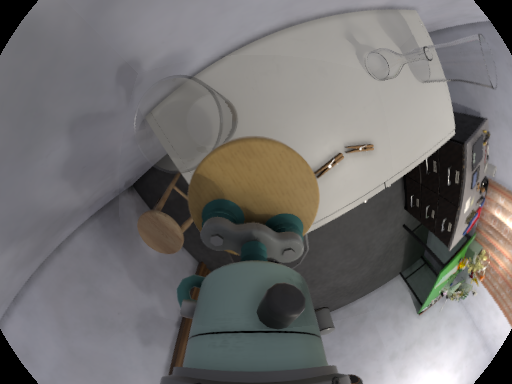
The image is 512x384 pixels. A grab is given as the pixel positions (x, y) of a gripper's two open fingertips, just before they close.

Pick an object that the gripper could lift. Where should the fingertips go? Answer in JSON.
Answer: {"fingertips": [[359, 139], [359, 156]]}

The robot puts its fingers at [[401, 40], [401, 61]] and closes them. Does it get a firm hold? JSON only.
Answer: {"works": false, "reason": "misses"}

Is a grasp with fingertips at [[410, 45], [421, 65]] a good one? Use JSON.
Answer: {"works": true}

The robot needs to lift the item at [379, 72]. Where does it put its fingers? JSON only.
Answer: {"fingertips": [[410, 43], [419, 68]]}

